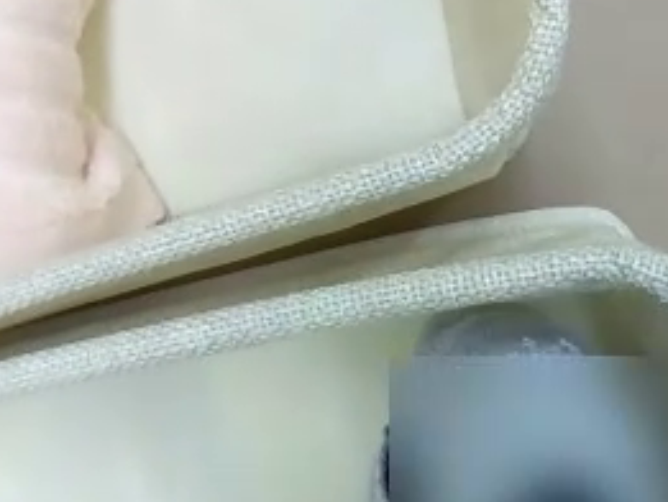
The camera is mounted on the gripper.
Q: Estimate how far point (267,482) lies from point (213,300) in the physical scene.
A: About 5.7 in, straight-line.
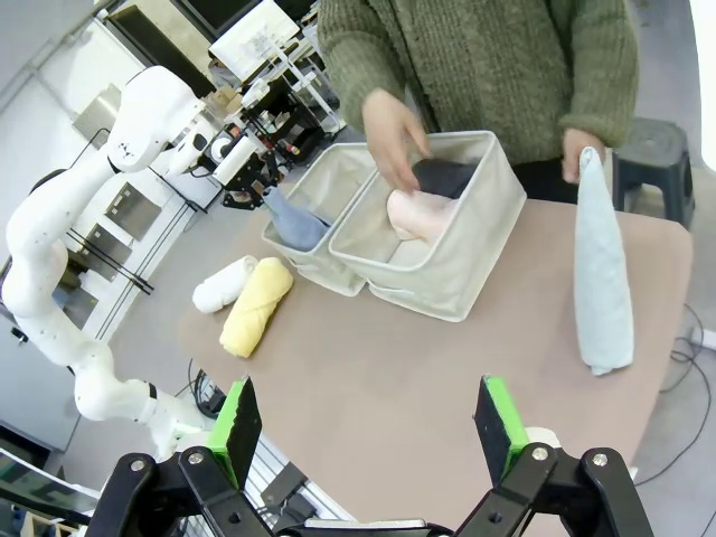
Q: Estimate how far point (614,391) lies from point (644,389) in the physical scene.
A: About 1.6 in, straight-line.
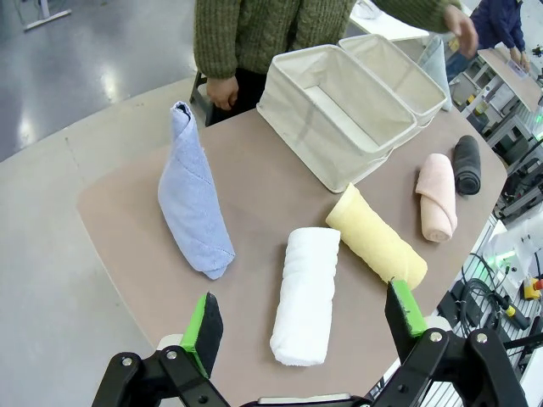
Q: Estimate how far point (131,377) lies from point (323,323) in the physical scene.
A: About 15.2 in, straight-line.
